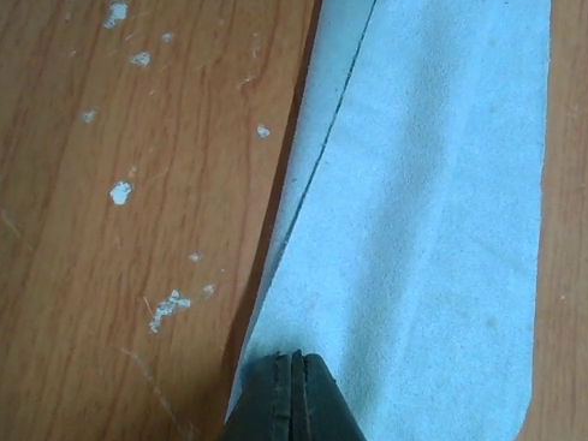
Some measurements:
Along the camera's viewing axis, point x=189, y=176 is 4.0 inches out.
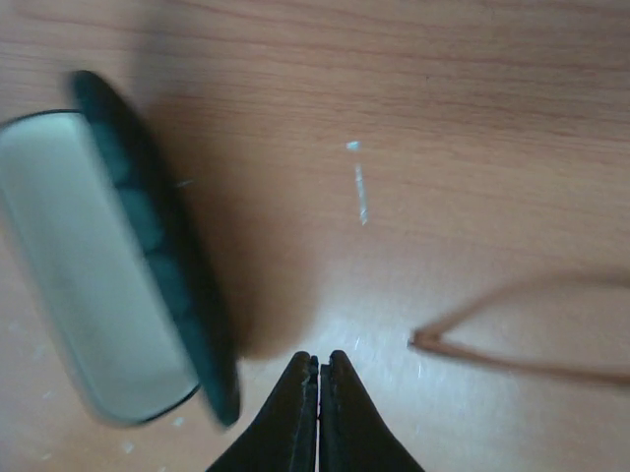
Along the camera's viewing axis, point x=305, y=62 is 5.8 inches out.
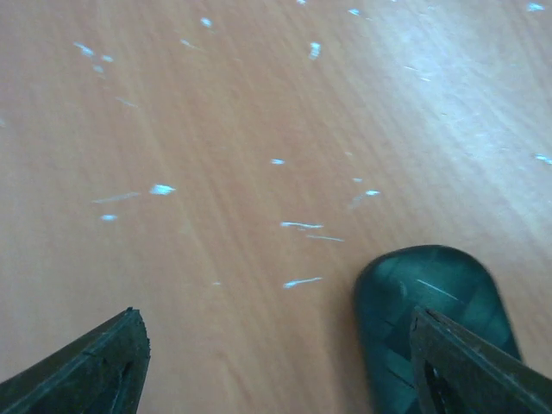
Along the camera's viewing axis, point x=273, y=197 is 7.4 inches out.
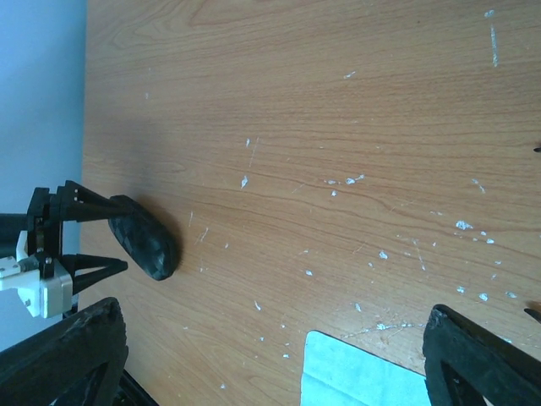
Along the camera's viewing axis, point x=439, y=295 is 8.4 inches out.
